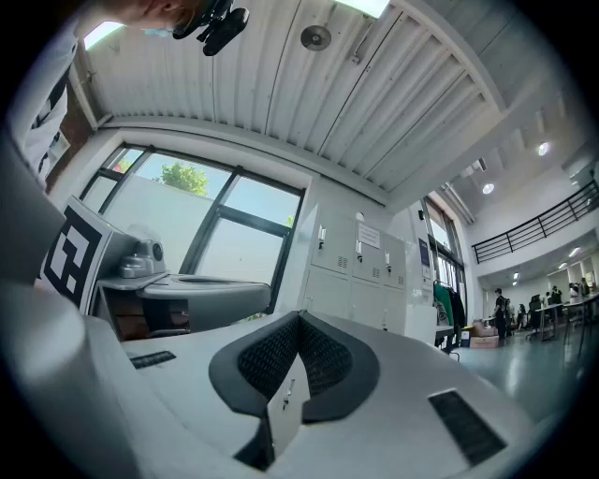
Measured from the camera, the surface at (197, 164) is 1.6 m away.
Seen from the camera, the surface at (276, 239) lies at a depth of 1.5 m.
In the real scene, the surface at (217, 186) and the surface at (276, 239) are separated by 1.0 m, point to point.
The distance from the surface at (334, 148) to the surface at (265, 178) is 1.0 m.
